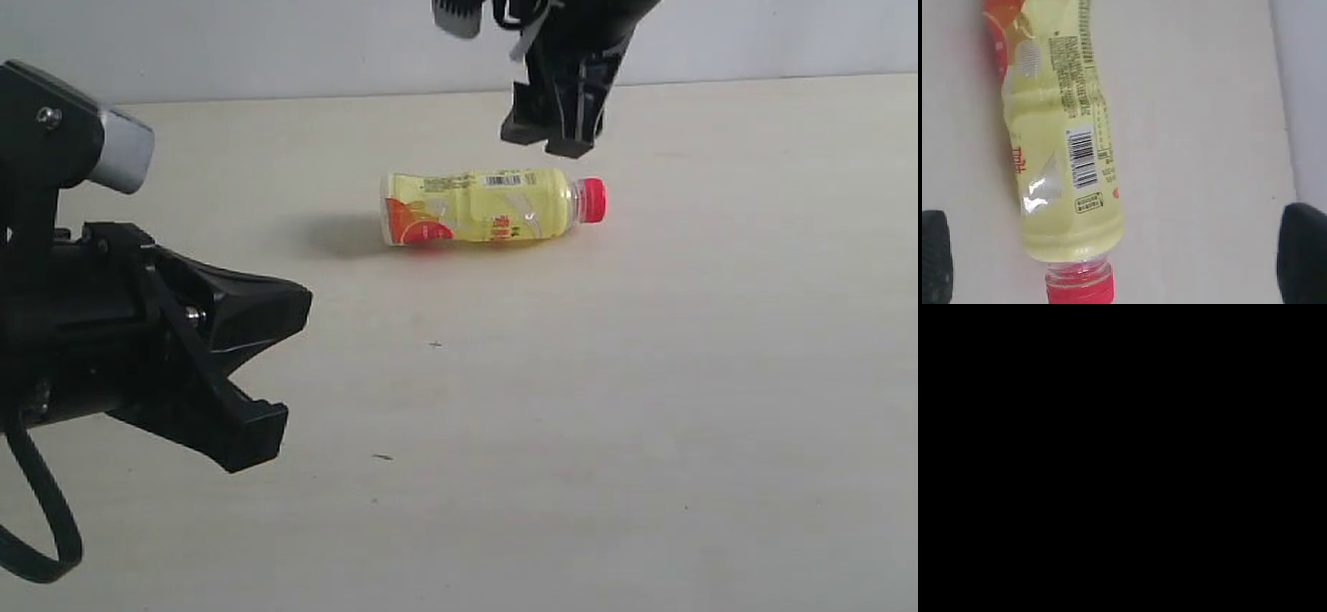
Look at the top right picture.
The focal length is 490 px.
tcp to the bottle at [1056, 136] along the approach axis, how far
The bottle at [1056, 136] is 14.7cm ahead.
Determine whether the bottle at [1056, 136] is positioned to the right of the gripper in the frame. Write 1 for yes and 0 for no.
0
